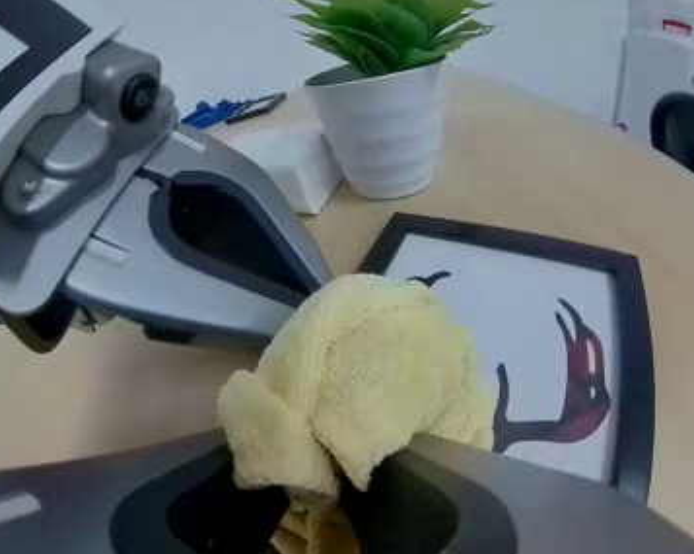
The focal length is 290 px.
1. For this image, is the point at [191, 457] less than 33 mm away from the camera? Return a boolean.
False
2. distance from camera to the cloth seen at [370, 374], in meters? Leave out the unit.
0.077
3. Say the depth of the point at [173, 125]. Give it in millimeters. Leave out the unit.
105
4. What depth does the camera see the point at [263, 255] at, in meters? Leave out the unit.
0.125
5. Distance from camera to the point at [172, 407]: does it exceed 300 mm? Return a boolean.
False
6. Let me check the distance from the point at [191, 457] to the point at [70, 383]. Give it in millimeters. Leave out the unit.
202
